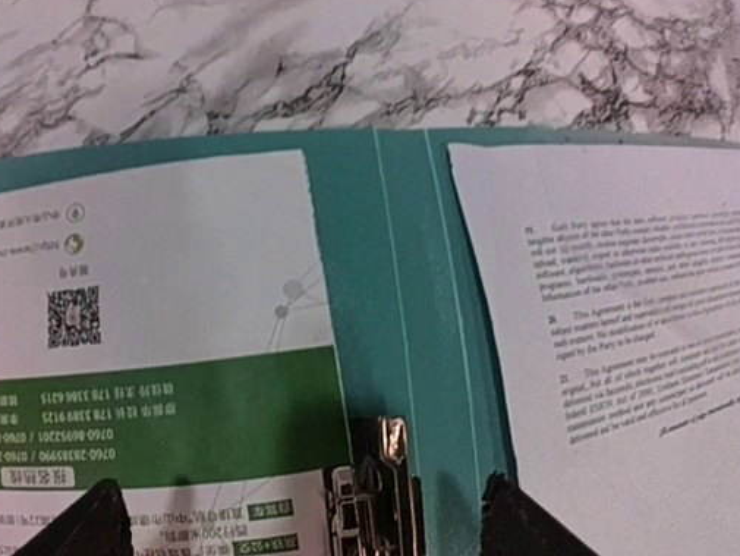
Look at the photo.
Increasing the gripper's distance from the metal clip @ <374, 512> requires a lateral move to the left.
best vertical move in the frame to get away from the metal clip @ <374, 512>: up
